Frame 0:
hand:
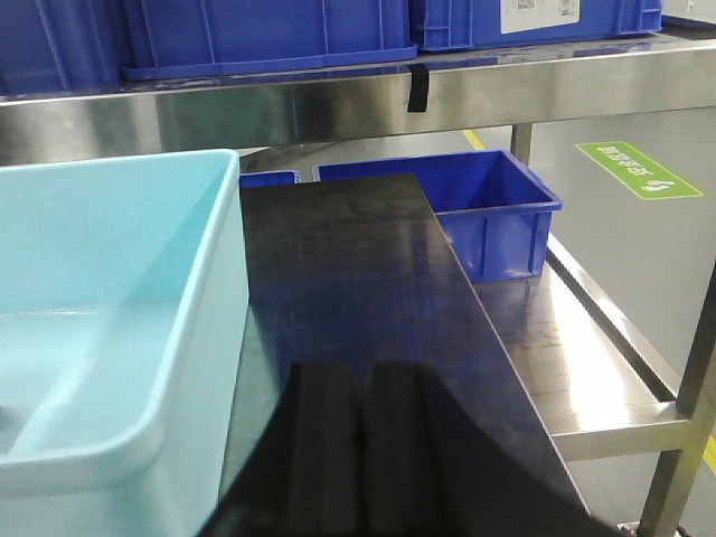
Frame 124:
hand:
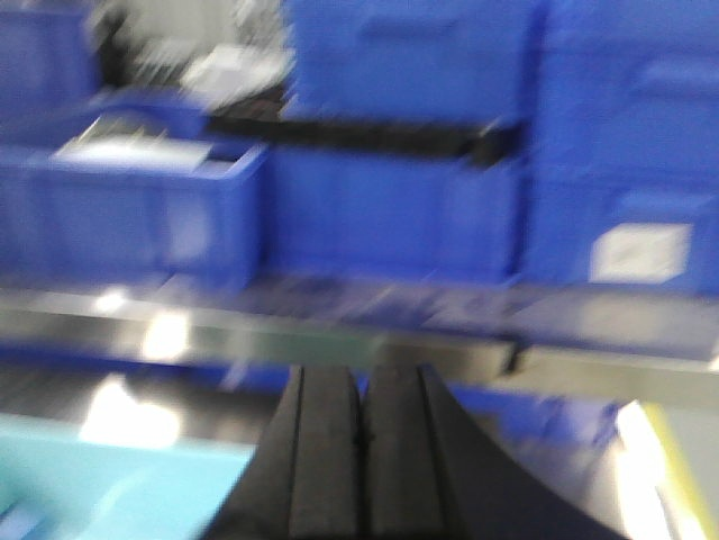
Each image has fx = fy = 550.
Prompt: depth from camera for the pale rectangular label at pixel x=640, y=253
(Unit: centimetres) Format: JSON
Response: {"estimate_cm": 70.4}

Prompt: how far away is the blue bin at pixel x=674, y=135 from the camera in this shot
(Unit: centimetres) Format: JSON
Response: {"estimate_cm": 63.5}

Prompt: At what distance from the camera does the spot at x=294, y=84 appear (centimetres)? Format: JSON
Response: {"estimate_cm": 69.2}

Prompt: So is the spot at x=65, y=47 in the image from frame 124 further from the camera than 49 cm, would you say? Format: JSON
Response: {"estimate": true}

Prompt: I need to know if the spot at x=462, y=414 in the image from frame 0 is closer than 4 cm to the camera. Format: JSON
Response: {"estimate": false}

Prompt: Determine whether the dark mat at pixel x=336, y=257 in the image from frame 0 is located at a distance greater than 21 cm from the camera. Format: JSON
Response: {"estimate": true}

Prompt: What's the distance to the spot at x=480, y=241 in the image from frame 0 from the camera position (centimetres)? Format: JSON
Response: {"estimate_cm": 116.0}

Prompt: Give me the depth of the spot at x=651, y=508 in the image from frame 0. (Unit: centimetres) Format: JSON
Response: {"estimate_cm": 95.4}

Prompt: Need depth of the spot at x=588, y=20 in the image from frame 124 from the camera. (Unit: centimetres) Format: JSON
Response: {"estimate_cm": 59.6}

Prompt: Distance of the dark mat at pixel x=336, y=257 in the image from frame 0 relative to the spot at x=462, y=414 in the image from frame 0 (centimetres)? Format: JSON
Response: {"estimate_cm": 34.5}

